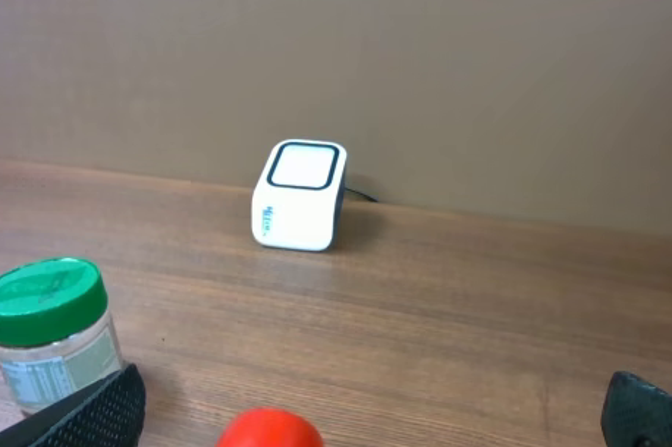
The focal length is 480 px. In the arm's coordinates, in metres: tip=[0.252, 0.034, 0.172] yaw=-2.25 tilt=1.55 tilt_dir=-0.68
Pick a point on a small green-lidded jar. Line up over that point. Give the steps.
Small green-lidded jar: at (44, 302)
Going straight down, the gripper lands: below the picture
Error right in the picture ≈ -0.186 m
Error up in the picture ≈ 0.152 m
Picture right, in the arm's axes = (cos(yaw), sin(yaw)) = (cos(-2.25), sin(-2.25)) = (-0.628, -0.778)
Picture up, in the arm's axes = (-sin(yaw), cos(yaw)) = (0.778, -0.628)
Move = error right * picture right + error up * picture up = -0.186 * (-0.628, -0.778) + 0.152 * (0.778, -0.628) = (0.235, 0.049) m
New position = tip + move = (0.252, 0.034) + (0.235, 0.049) = (0.487, 0.083) m
Distance to move = sqrt(0.235^2 + 0.049^2) = 0.240 m
Lined up before the move (within 0.02 m)? 0.240 >= 0.02, so no
